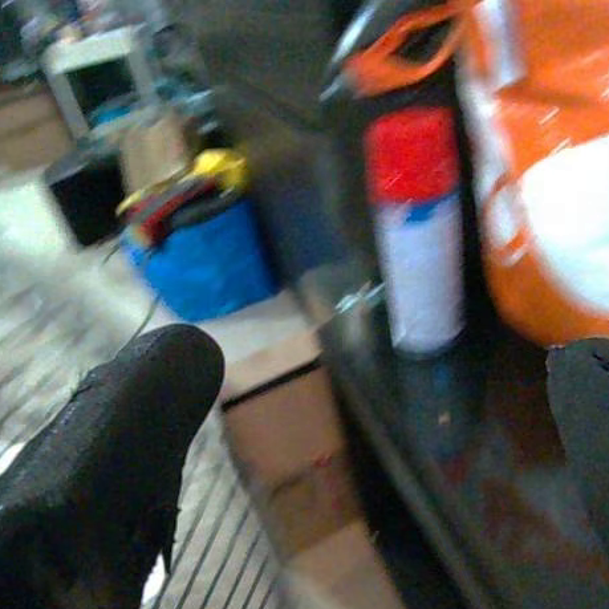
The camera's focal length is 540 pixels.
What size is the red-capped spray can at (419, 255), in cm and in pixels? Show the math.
Actual size ≈ 20.0 cm
Edges: (407, 109), (428, 352)
Size in the image = sqrt((428 - 407)^2 + (352 - 109)^2) = 244 px
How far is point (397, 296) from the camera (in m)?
0.437
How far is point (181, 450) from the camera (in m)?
0.086
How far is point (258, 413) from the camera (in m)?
0.912
